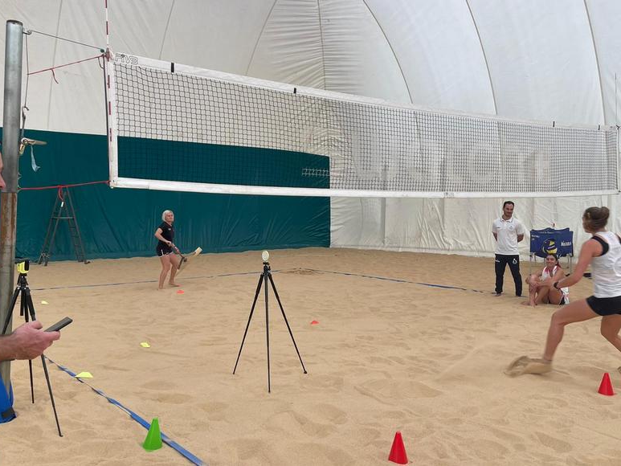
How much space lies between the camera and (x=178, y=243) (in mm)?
15484

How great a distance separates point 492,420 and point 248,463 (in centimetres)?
169

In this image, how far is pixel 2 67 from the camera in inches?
493

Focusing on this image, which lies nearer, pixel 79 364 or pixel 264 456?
pixel 264 456

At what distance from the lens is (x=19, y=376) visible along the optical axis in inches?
167

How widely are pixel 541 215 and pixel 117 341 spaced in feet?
36.9

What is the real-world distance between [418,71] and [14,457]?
1441 centimetres

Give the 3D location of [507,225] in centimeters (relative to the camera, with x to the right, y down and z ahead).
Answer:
(317, -12, 843)

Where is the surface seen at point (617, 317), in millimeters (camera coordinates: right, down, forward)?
(2469, 683, 4251)

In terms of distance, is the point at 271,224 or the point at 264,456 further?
the point at 271,224

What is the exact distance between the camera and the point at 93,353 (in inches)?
194

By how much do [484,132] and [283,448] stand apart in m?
8.02

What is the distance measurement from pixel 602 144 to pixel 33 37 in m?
12.7

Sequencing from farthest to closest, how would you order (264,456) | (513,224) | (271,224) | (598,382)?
(271,224) > (513,224) > (598,382) > (264,456)

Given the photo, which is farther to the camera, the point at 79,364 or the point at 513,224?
the point at 513,224

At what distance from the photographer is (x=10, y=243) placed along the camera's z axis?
11.1 feet

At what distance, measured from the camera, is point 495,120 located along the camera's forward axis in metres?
7.30

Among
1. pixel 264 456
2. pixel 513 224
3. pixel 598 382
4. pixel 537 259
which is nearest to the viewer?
pixel 264 456

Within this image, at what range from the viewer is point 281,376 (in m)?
4.33

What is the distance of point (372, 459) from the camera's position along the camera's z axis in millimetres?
2913

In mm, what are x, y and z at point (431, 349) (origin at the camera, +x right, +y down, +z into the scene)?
(1211, 1170, 5240)

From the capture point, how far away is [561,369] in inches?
183

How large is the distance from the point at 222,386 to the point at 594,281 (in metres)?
3.13
